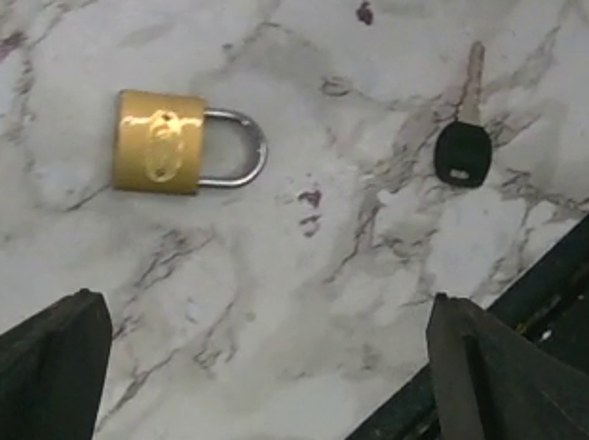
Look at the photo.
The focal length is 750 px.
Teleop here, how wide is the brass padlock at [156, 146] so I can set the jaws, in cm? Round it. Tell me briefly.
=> The brass padlock at [156, 146] has a width of 4 centimeters.
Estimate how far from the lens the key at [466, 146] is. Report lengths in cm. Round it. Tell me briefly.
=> The z-distance from the camera to the key at [466, 146] is 32 centimeters.
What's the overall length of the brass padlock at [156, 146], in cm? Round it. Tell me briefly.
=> Lengthwise, the brass padlock at [156, 146] comes in at around 6 centimeters.
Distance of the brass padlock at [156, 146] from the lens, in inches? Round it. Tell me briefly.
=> The depth of the brass padlock at [156, 146] is 11 inches.
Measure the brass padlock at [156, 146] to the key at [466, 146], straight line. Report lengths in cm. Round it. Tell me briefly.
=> The estimated distance from the key at [466, 146] to the brass padlock at [156, 146] is 13 centimeters.
